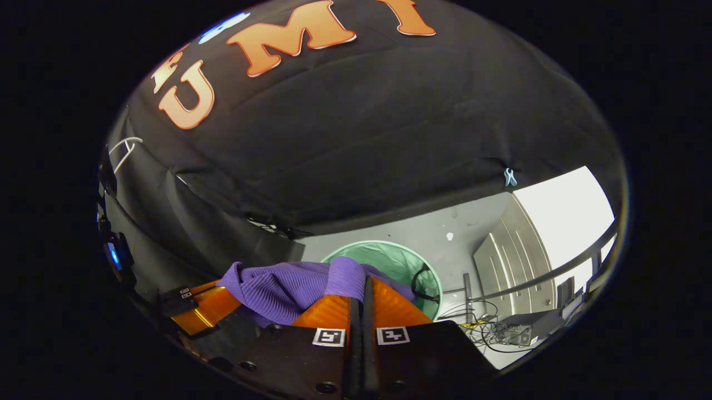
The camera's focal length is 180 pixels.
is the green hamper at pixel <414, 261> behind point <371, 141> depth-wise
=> No.
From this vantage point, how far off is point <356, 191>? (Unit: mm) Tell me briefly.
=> Point <356, 191> lies at roughly 918 millimetres from the camera.
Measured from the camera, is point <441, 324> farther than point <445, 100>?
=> No.
